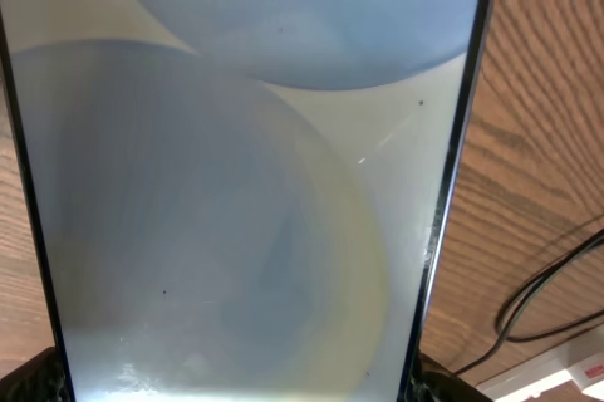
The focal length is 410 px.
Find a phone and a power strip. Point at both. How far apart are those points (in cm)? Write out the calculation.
Phone: at (240, 126), depth ≈ 6.7 cm
Power strip: at (539, 374), depth ≈ 46.0 cm
Gap across the image ≈ 38.5 cm
Depth gap = 46.0 - 6.7 = 39.3 cm
Total distance = sqrt(gap across the image^2 + depth gap^2) = sqrt(38.5^2 + 39.3^2) = 55.0 cm
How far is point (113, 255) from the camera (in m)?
0.077
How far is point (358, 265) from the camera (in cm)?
7.7
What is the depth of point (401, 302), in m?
0.079
